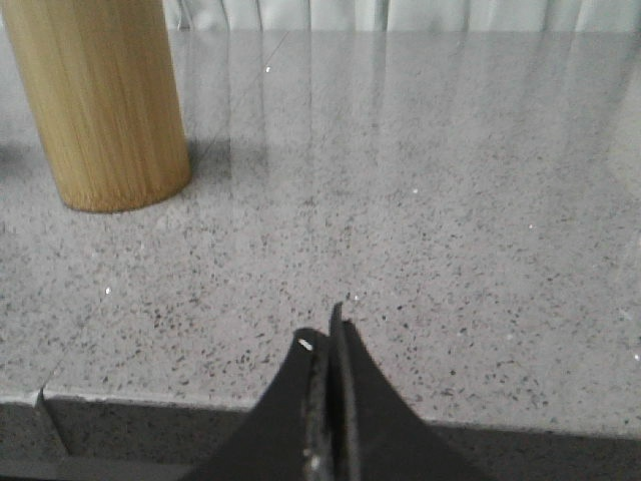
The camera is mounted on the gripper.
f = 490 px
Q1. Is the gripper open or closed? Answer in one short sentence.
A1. The gripper is closed.

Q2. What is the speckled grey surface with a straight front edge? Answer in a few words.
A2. A stone countertop

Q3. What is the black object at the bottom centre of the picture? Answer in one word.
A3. Gripper

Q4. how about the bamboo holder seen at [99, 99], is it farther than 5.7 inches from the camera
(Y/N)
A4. Y.

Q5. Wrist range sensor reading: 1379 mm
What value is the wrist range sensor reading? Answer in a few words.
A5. 1379 mm

